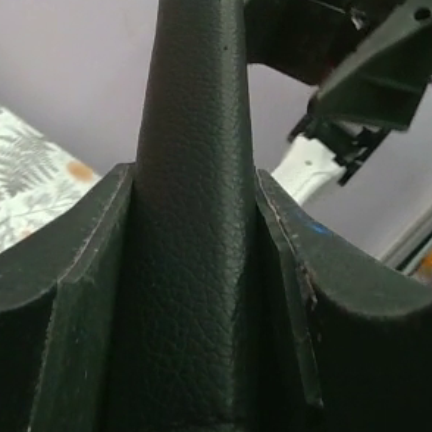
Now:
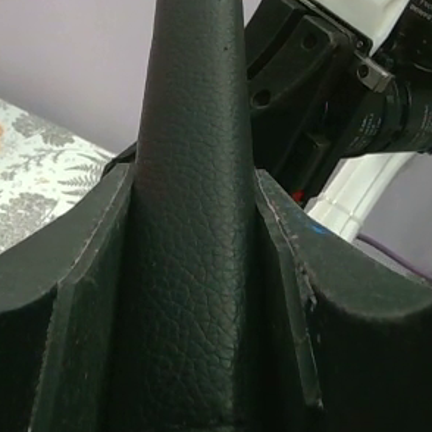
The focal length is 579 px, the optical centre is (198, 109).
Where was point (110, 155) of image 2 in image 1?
[37, 133]
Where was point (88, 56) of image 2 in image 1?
[34, 31]
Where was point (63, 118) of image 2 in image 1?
out of view
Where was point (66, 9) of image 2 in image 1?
out of view
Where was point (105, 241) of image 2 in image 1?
on the gripper
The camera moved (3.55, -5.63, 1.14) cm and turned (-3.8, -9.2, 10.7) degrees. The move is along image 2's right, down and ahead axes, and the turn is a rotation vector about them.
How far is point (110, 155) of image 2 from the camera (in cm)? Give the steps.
Match in image 1: (37, 133)
Lens distortion: small
Without the rotation = (37, 133) rotated by (3.8, 9.2, -10.7) degrees = (137, 115)
Parallax in y = 115 − 155 = -40 px
Pixels from centre = 115 − 109 = 6 px
Depth = (focal length × move down − pixels from centre × move ahead) / parallax = (579 × (-5.63) − 6 × 1.14) / (-40) = (-3259.77 − 6.84) / (-40) = -3266.61 / (-40) = 81.7 cm
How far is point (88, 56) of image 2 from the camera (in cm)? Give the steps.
Match in image 1: (34, 31)
Lens distortion: small
Without the rotation = (34, 31) rotated by (3.8, 9.2, -10.7) degrees = (115, 18)
Parallax in y = 18 − 56 = -38 px
Pixels from centre = 18 − 109 = -91 px
Depth = (focal length × move down − pixels from centre × move ahead) / parallax = (579 × (-5.63) − (-91) × 1.14) / (-38) = (-3259.77 − (-103.74)) / (-38) = -3156.03 / (-38) = 83.1 cm
